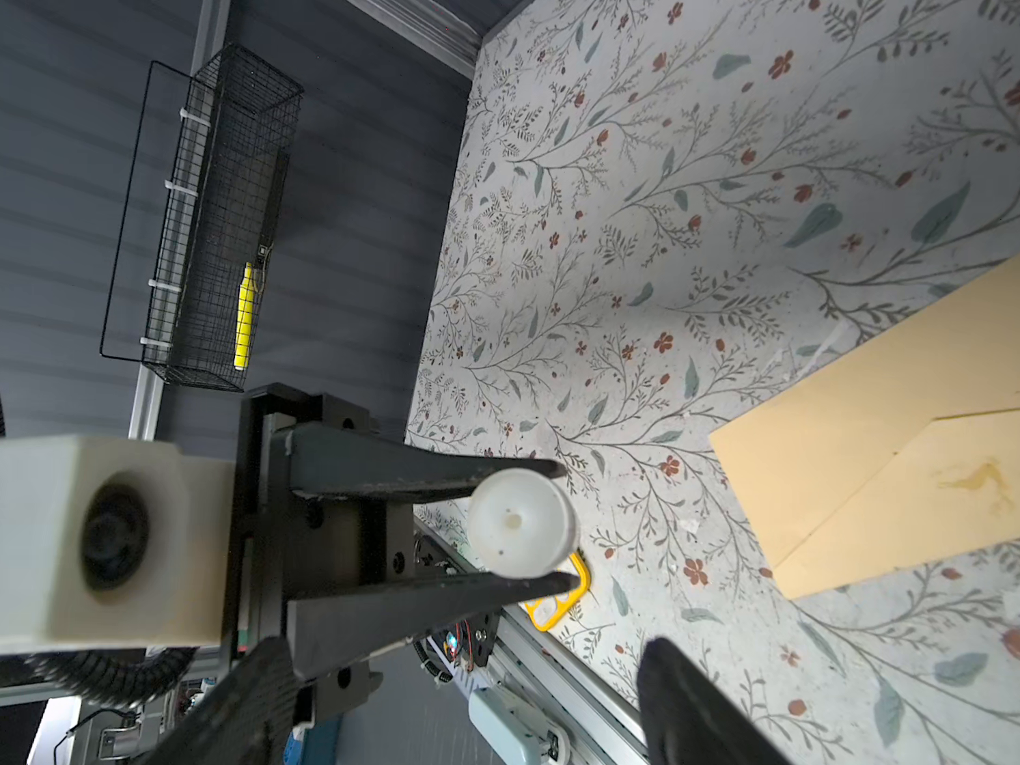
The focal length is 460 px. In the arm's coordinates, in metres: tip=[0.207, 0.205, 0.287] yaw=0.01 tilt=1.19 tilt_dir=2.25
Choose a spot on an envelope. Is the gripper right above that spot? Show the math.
Envelope: pixel (965, 436)
Going straight down, the gripper lands at: (906, 608)
Offset right in the image ≈ 0.044 m
Offset up in the image ≈ 0.076 m
Image right, in the arm's axes = (cos(yaw), sin(yaw)) = (cos(0.01), sin(0.01)) = (1.000, 0.010)
Image up, in the arm's axes = (-sin(yaw), cos(yaw)) = (-0.010, 1.000)
Move = offset right * image right + offset up * image up = 0.044 * (1.000, 0.010) + 0.076 * (-0.010, 1.000) = (0.043, 0.076) m
Goal = tip + move = (0.207, 0.205) + (0.043, 0.076) = (0.250, 0.281) m
Distance to move = sqrt(0.043^2 + 0.076^2) = 0.087 m
Lined up (within 0.02 m)? 0.087 >= 0.02, so no
